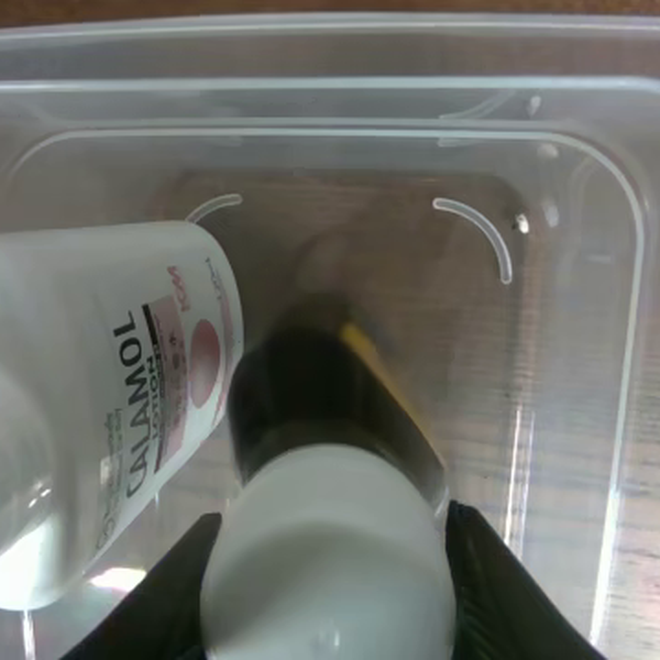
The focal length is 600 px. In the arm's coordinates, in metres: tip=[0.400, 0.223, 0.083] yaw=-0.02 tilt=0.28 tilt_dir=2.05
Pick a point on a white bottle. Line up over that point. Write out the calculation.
White bottle: at (63, 347)
Spot straight below the gripper: (354, 389)
Gap right in the picture ≈ -0.038 m
Gap up in the picture ≈ 0.032 m
Picture right, in the arm's axes = (cos(yaw), sin(yaw)) = (cos(-0.02), sin(-0.02)) = (1.000, -0.020)
Picture up, in the arm's axes = (-sin(yaw), cos(yaw)) = (0.020, 1.000)
Move = gap right * picture right + gap up * picture up = -0.038 * (1.000, -0.020) + 0.032 * (0.020, 1.000) = (-0.037, 0.033) m
Target = tip + move = (0.400, 0.223) + (-0.037, 0.033) = (0.363, 0.256) m
Distance to move = sqrt((-0.037)^2 + 0.033^2) = 0.050 m
Lined up before the move (within 0.02 m)? 0.050 >= 0.02, so no
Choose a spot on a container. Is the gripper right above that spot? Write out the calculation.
Container: at (539, 176)
Spot straight below the gripper: (354, 389)
Gap right in the picture ≈ 0.050 m
Gap up in the picture ≈ 0.064 m
Picture right, in the arm's axes = (cos(yaw), sin(yaw)) = (cos(-0.02), sin(-0.02)) = (1.000, -0.020)
Picture up, in the arm's axes = (-sin(yaw), cos(yaw)) = (0.020, 1.000)
Move = gap right * picture right + gap up * picture up = 0.050 * (1.000, -0.020) + 0.064 * (0.020, 1.000) = (0.051, 0.063) m
Target = tip + move = (0.400, 0.223) + (0.051, 0.063) = (0.451, 0.286) m
Distance to move = sqrt(0.051^2 + 0.063^2) = 0.081 m
Lined up (within 0.02 m)? 0.081 >= 0.02, so no
